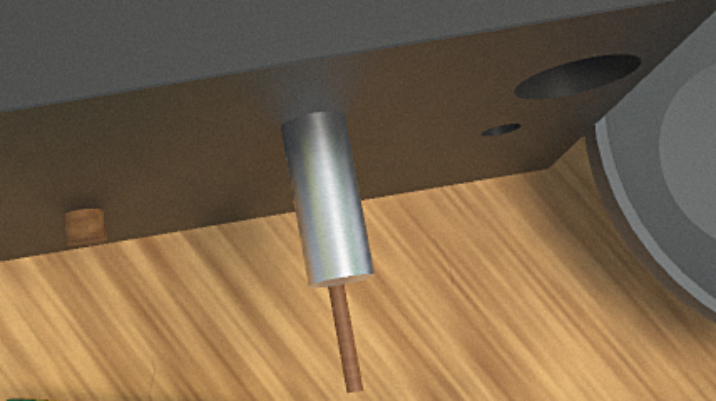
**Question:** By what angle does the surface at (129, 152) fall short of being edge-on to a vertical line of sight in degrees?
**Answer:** 0 degrees

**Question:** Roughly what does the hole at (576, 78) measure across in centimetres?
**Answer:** 3.2 cm

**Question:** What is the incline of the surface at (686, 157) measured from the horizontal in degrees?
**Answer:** 0 degrees

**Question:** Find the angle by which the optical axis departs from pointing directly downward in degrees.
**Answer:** 12 degrees

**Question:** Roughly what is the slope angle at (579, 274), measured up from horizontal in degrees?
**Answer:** 0 degrees

